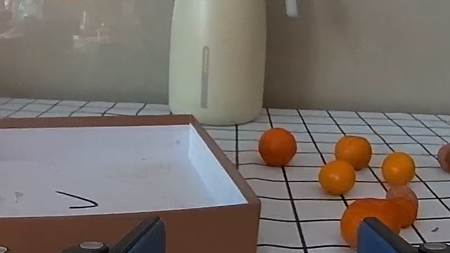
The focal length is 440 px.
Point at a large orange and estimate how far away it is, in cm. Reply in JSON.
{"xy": [276, 144], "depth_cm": 44.8}
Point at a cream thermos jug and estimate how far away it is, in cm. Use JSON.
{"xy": [218, 20], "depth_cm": 55.2}
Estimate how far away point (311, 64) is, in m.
0.72
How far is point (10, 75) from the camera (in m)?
0.69
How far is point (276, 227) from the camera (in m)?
0.33
